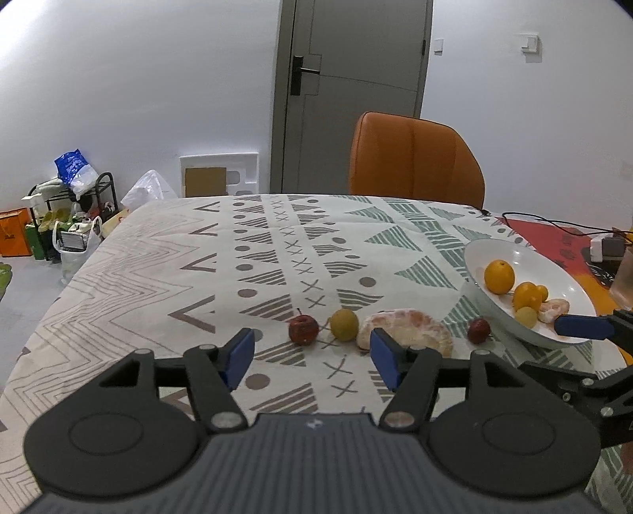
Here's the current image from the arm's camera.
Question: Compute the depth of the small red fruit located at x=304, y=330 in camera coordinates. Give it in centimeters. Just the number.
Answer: 23.7

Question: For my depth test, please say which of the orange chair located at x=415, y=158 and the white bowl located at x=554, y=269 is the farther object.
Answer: orange chair

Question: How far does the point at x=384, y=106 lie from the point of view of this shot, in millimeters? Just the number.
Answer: 1552

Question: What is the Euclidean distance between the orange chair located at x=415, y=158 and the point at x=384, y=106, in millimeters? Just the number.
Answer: 978

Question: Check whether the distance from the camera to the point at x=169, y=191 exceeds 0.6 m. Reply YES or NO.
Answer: YES

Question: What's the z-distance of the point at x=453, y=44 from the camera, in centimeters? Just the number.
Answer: 113.5

